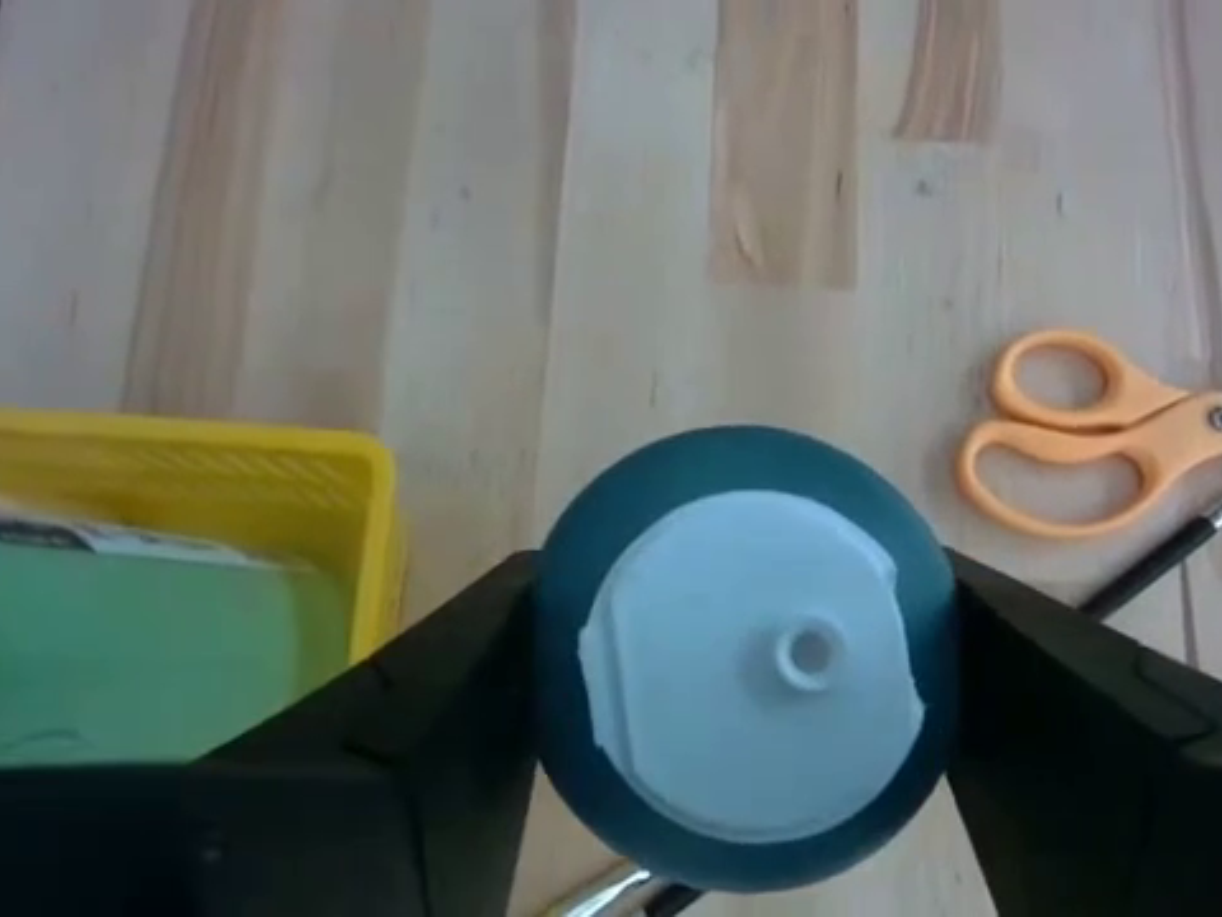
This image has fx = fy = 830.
Q1. Give your best guess for how wide the white cap is.
A1. Approx. 2.7 centimeters.

Q2. How much distance separates the camera from the white cap?
A2. Approx. 6.8 centimeters.

